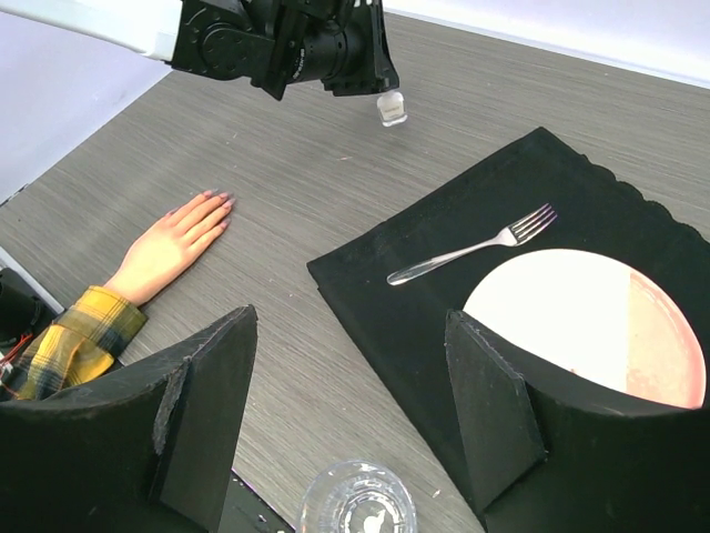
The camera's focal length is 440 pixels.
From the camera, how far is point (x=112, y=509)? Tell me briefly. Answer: Maybe 66 mm.
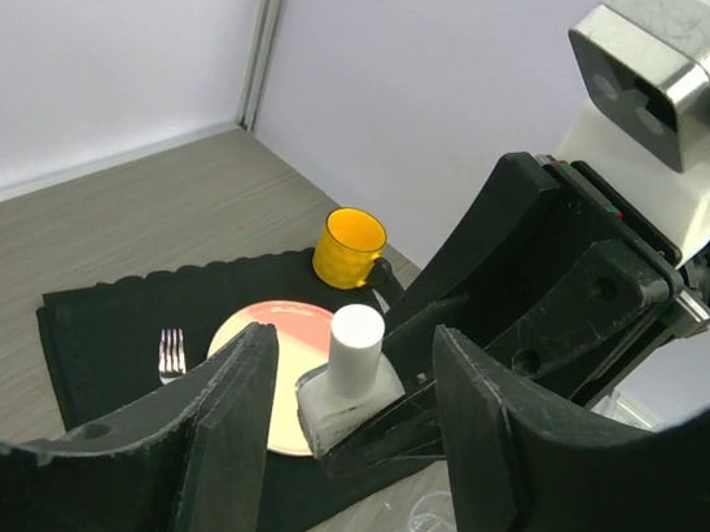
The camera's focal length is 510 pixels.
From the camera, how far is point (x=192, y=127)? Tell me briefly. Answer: Maybe 898 mm.
